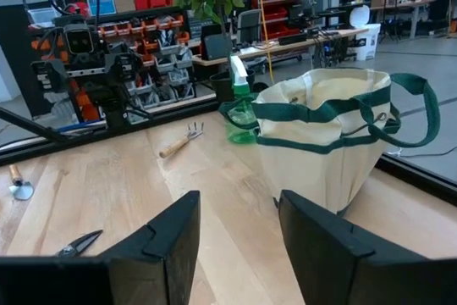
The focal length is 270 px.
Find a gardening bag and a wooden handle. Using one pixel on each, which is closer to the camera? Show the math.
Gardening bag: pixel (327, 124), depth ≈ 25.6 cm
Wooden handle: pixel (173, 147), depth ≈ 57.1 cm
Compare the depths: 25.6 < 57.1
Closer: gardening bag
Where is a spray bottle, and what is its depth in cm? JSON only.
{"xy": [241, 113], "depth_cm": 54.9}
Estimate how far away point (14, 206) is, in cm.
47.6
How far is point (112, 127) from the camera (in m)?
0.717
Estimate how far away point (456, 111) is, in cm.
254.8
